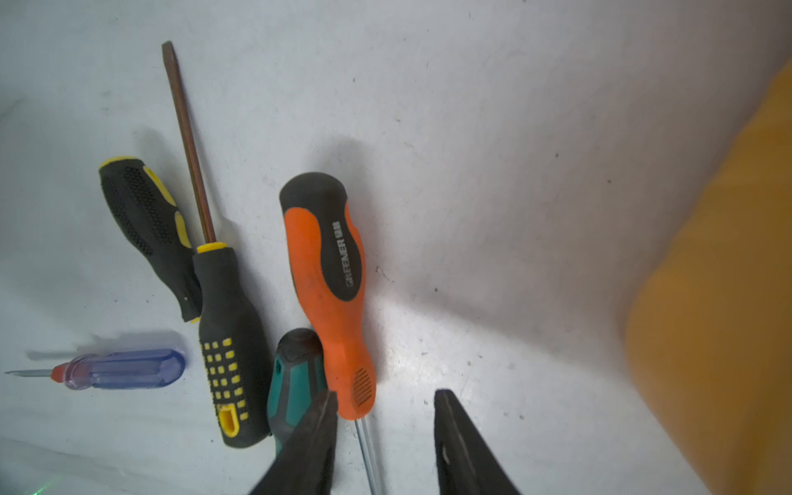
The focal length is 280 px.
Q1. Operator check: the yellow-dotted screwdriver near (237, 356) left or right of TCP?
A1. Left

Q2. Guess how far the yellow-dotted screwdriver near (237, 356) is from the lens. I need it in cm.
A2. Approximately 12.9cm

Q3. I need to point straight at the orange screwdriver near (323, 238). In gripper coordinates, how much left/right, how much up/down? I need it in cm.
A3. Left: 2.4cm / up: 4.5cm

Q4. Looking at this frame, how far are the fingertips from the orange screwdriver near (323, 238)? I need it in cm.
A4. Approximately 5.9cm

